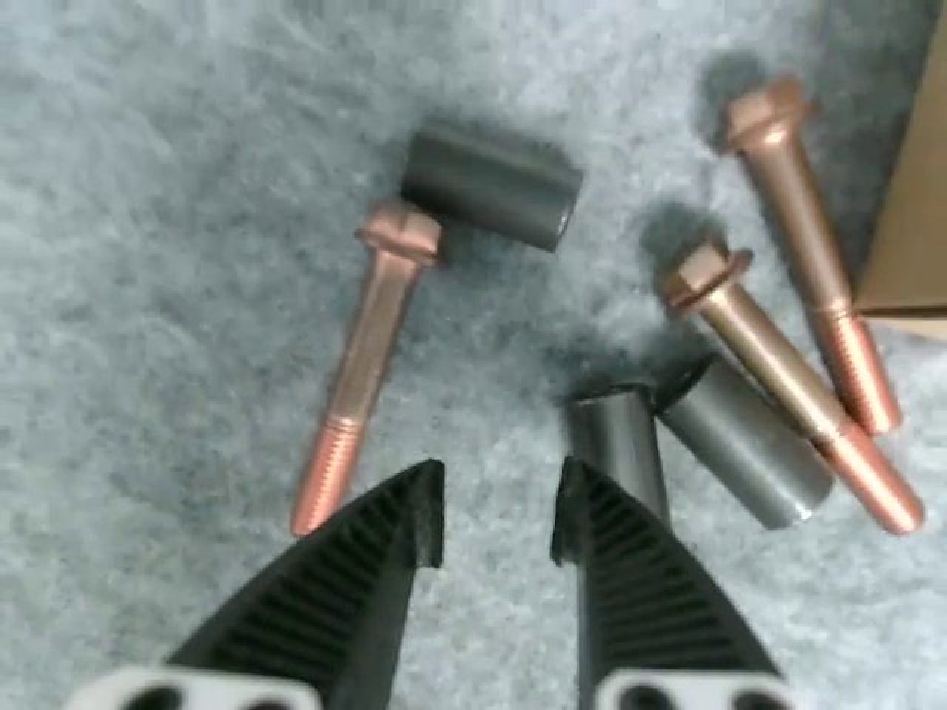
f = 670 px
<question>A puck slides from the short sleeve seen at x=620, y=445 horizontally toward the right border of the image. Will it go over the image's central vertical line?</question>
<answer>no</answer>
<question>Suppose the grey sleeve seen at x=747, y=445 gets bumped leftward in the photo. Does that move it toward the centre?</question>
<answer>yes</answer>
